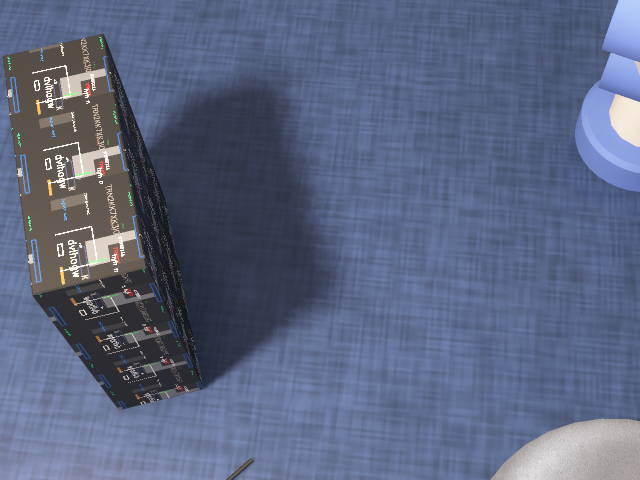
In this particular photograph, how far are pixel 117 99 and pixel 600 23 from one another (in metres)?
0.463

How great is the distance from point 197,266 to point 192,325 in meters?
0.049

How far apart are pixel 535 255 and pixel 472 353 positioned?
9.6cm

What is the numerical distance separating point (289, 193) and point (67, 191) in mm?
264

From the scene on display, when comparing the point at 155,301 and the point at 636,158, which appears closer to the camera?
the point at 155,301

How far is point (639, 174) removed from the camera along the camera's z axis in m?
0.756

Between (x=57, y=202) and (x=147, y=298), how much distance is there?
74mm

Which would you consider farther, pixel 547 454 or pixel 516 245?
pixel 516 245

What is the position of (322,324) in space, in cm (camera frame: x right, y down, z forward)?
(0.2, 6.4, 74.3)

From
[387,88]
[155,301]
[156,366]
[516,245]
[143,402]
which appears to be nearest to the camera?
[155,301]

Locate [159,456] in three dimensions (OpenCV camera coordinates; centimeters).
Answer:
(-11.4, 15.4, 70.2)

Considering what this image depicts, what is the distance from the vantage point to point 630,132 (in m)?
0.753

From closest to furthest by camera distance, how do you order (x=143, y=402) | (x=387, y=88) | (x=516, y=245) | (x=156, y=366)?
1. (x=156, y=366)
2. (x=143, y=402)
3. (x=516, y=245)
4. (x=387, y=88)

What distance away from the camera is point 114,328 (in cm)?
59.4

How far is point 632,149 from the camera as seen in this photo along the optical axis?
760 mm

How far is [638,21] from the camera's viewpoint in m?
0.501

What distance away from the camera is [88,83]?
593 millimetres

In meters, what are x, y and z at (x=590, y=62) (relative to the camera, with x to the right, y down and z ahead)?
(0.231, -0.152, 0.841)

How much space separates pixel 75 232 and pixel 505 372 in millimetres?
337

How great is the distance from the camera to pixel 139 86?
849mm

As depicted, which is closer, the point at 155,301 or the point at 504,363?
the point at 155,301

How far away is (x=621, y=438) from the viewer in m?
0.680

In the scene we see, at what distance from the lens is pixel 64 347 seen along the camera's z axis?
0.743 metres
